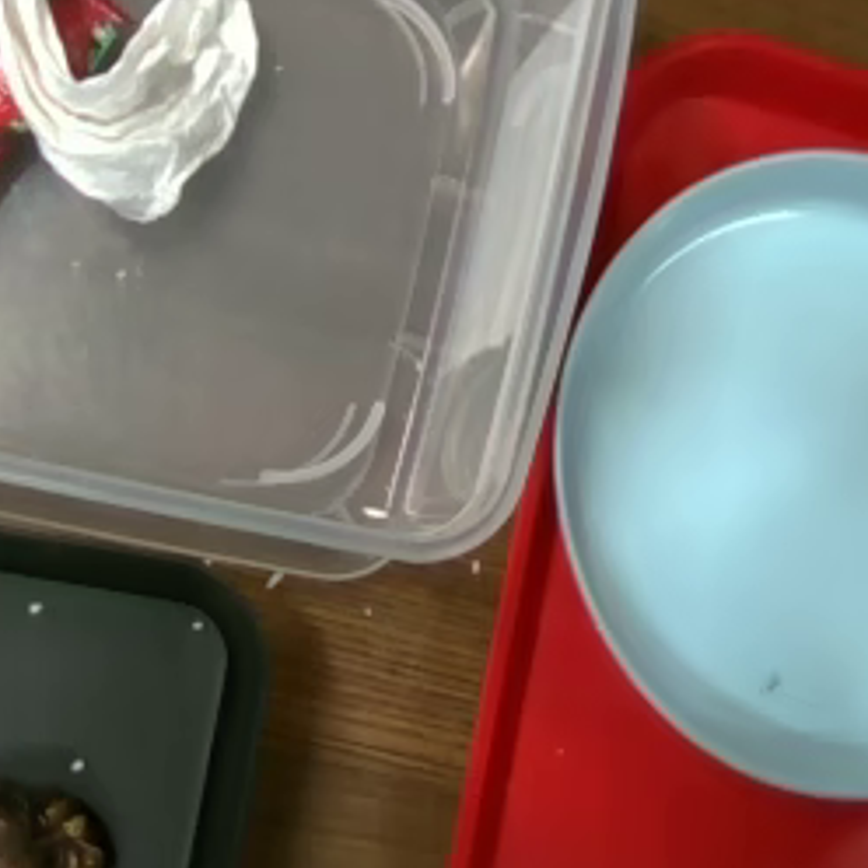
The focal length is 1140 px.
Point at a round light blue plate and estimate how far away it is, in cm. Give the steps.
Position in the image: (841, 439)
Edges: (843, 155), (843, 796)
Span in the image = 796 - 155 = 641 px
Physical span ≈ 18.9 cm
Depth = focal length × physical span / span in the image = 1140 × 18.9 / 641 = 33.6 cm
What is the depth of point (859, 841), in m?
0.334
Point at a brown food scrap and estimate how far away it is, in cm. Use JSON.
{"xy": [33, 838], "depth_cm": 26.5}
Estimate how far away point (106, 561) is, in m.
0.288
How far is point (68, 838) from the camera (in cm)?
27.0
